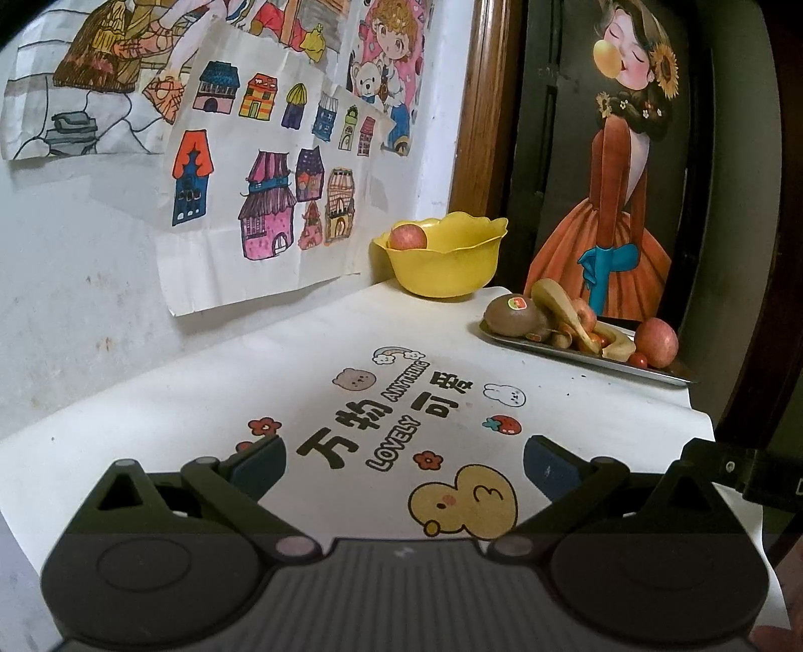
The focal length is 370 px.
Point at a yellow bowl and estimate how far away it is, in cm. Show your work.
Position in the image: (458, 261)
Edges: (392, 265), (499, 247)
Size in pixels = √((499 − 392)² + (265 − 247)²) = 109 px
Physical size ≈ 16.6 cm
Distance = focal length × physical size ÷ size in pixels = 370 × 16.6 ÷ 109 = 56.3 cm
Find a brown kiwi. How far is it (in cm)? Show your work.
Position in the image: (511, 315)
Edges: (517, 336), (521, 295)
Size in pixels = √((521 − 517)² + (336 − 295)²) = 41 px
Physical size ≈ 4.8 cm
Distance = focal length × physical size ÷ size in pixels = 370 × 4.8 ÷ 41 = 43.3 cm
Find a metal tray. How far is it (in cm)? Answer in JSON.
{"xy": [676, 374], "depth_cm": 38.3}
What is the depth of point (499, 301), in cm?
42.0
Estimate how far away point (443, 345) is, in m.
0.412
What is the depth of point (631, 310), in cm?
108.5
